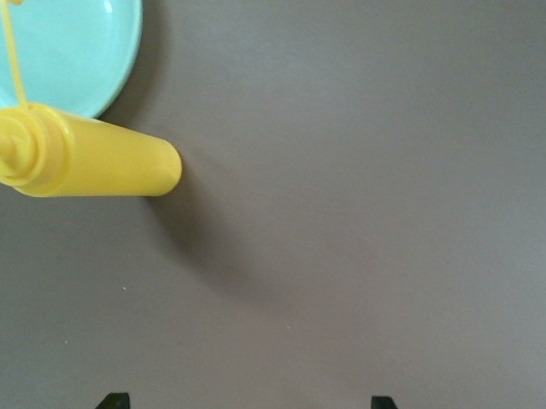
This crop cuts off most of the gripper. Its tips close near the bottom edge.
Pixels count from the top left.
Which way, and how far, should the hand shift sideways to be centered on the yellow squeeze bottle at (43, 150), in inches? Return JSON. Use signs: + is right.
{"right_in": -4.0}

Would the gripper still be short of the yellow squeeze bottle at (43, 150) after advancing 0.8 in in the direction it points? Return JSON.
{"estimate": true}

